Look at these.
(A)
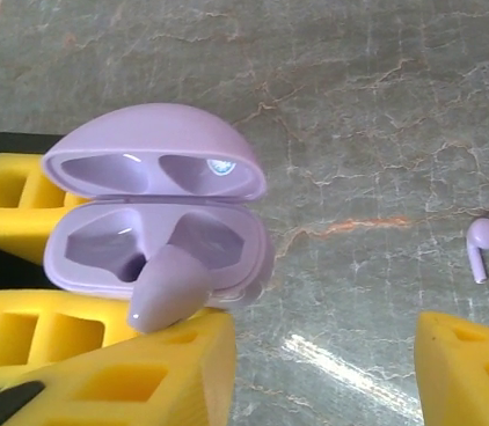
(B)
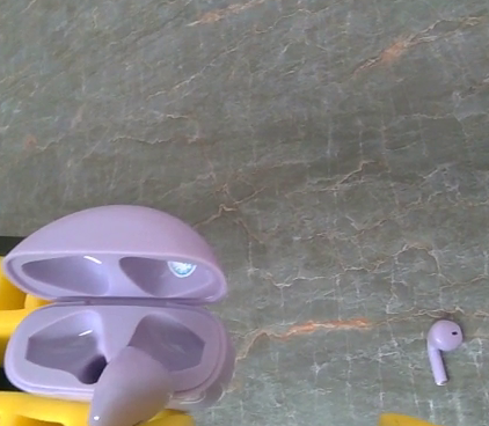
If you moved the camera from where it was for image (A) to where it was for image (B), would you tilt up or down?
up

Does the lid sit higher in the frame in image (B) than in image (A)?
no

